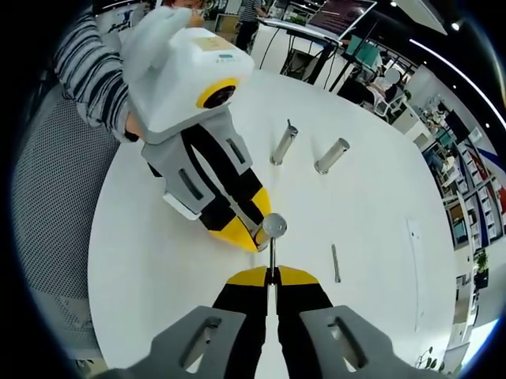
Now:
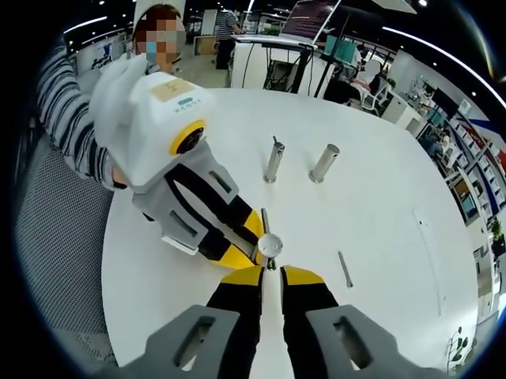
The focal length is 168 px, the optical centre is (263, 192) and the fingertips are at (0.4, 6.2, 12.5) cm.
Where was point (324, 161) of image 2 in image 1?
[332, 153]
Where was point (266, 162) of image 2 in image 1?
[275, 144]
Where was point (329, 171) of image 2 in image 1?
[335, 165]
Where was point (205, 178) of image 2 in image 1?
[221, 143]
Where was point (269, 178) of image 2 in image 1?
[275, 160]
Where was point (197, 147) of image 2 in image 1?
[220, 110]
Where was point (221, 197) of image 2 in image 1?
[234, 166]
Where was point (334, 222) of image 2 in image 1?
[333, 215]
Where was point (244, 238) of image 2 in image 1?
[247, 215]
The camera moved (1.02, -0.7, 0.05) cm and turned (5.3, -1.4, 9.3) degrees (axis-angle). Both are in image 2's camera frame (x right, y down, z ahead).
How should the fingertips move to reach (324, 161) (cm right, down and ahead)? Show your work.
Match in image 1: (332, 153)
Lens distortion: small
Corrected for the turn = (332, 153) rotated by (-5.3, 1.4, -9.3) degrees = (329, 158)
Shift in x = 329 - 324 = 5 px, too small to triangulate
Depth ~ 22.1 cm
Right of the camera ~ 8.6 cm
Down from the camera ~ -4.5 cm
From the fingertips = (right, down, depth) - fingertips = (8.6, -4.5, 22.1) - (0.4, 6.2, 12.5) = (8.2, -10.7, 9.6) cm
Between the fingers? no
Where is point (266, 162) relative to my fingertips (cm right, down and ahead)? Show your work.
Match in image 1: (275, 144)
Lens distortion: small
Corrected for the turn = (275, 144) rotated by (-5.3, 1.4, -9.3) degrees = (272, 159)
Shift in x = 272 - 266 = 6 px, too small to triangulate
Depth ~ 25.8 cm
Right of the camera ~ 0.4 cm
Down from the camera ~ -4.8 cm
From the fingertips = (right, down, depth) - fingertips = (0.4, -4.8, 25.8) - (0.4, 6.2, 12.5) = (0.0, -11.0, 13.3) cm
Between the fingers? no
